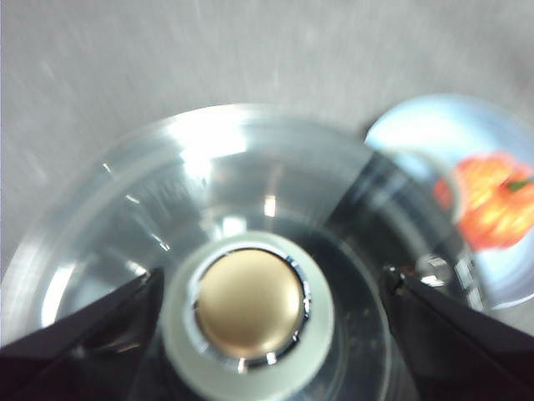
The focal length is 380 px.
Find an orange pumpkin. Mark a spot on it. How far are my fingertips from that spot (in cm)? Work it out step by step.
Where the fingertips would meet: pixel (273, 277), depth: about 13.3 cm
Orange pumpkin: pixel (496, 183), depth: about 31.7 cm
Forward = object depth - fingertip depth = 31.7 - 13.3 = 18.4 cm
Right of the fingertips: about 18.5 cm
Down from the fingertips: about -4.2 cm
Total distance = sqrt(forward^2 + right^2 + down^2) = sqrt(18.4^2 + 18.5^2 + (-4.2)^2) = 26.4 cm
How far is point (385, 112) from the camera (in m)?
0.417
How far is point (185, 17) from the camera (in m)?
0.460
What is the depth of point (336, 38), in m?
0.457
